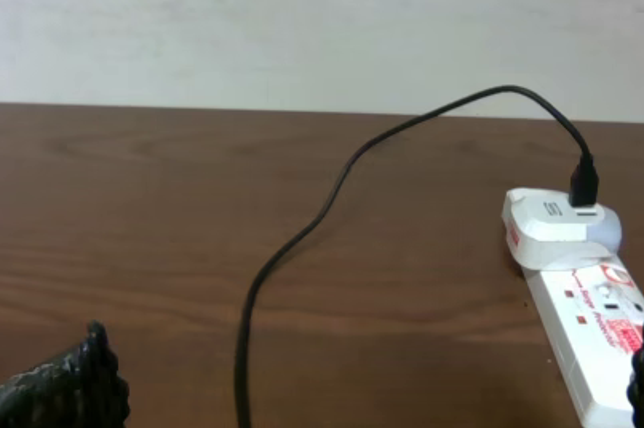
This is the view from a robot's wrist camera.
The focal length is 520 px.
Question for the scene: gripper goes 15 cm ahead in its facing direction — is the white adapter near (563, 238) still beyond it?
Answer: yep
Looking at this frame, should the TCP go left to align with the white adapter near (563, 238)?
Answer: nope
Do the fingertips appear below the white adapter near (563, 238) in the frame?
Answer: yep
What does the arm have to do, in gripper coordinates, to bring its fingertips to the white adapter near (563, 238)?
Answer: right 12.4 cm, down 9.3 cm, forward 22.1 cm
